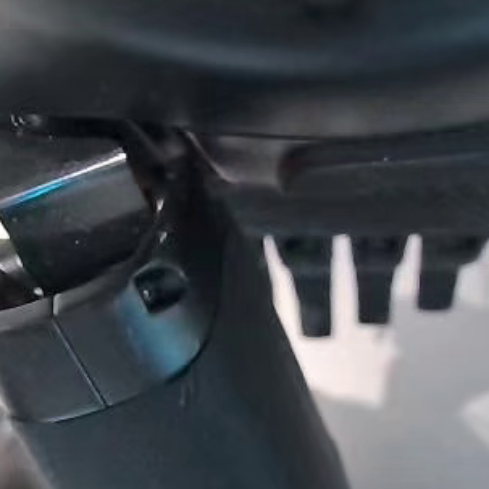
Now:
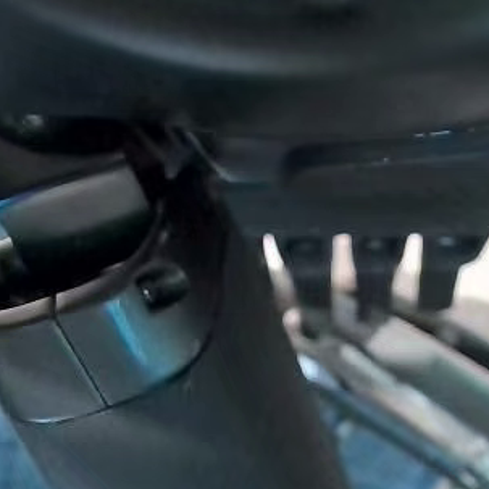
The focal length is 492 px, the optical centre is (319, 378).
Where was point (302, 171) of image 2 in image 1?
on the gripper
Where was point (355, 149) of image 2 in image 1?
on the gripper
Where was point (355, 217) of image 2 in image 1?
on the gripper
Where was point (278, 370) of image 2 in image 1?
on the gripper
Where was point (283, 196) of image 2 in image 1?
on the gripper
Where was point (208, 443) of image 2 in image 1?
on the gripper
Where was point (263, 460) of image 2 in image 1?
on the gripper
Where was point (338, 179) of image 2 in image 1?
on the gripper
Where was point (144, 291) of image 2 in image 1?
on the gripper
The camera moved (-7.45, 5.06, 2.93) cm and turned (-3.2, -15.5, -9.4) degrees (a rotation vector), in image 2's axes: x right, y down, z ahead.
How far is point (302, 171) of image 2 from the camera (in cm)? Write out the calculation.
Match in image 1: it moves with the camera, so can't triangulate
Depth by eye ≈ 6.5 cm
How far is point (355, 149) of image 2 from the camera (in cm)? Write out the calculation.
Match in image 1: it moves with the camera, so can't triangulate
Depth by eye ≈ 6.0 cm
